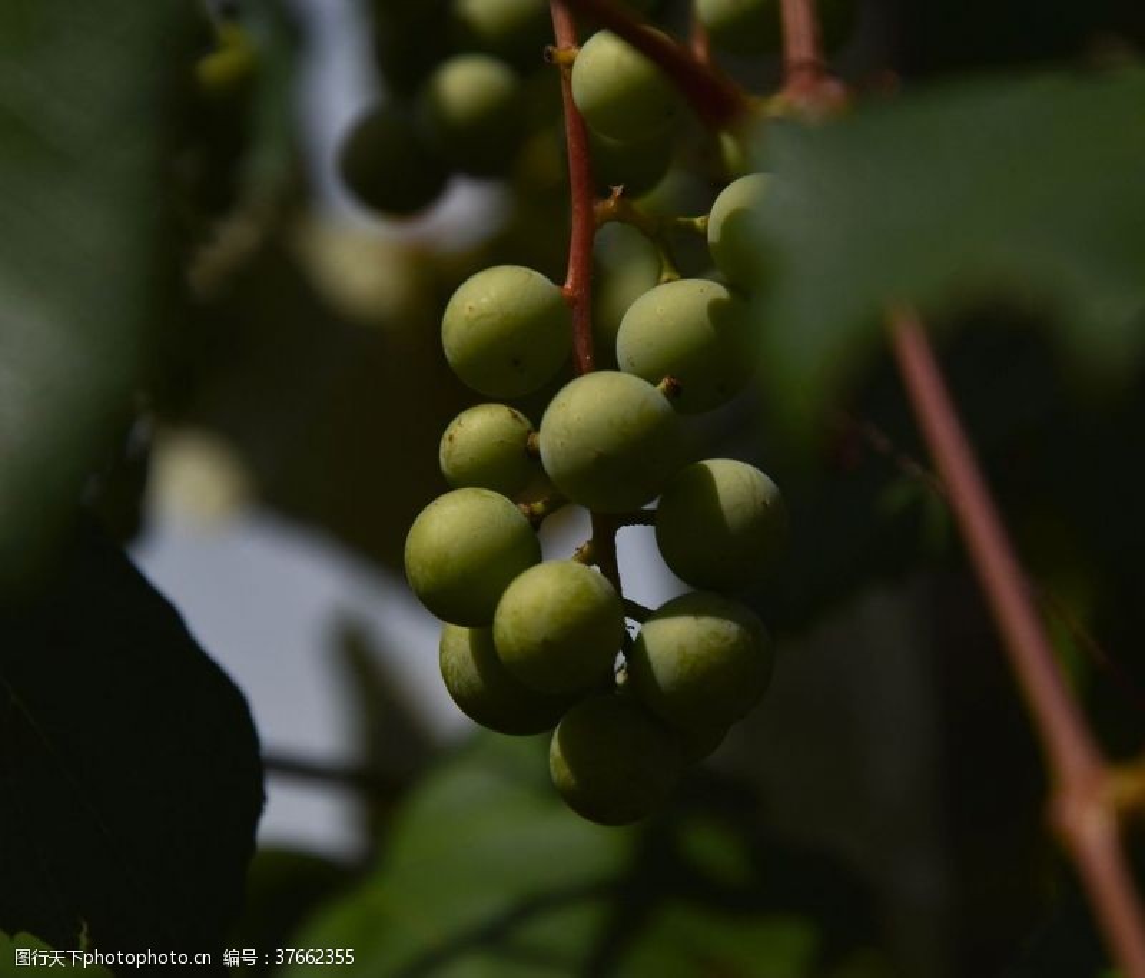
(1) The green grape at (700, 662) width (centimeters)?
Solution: 1.5
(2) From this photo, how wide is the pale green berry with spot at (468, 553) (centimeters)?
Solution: 1.4
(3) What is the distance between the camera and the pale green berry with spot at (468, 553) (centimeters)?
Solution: 28.3
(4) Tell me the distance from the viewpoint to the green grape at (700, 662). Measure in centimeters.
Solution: 27.9
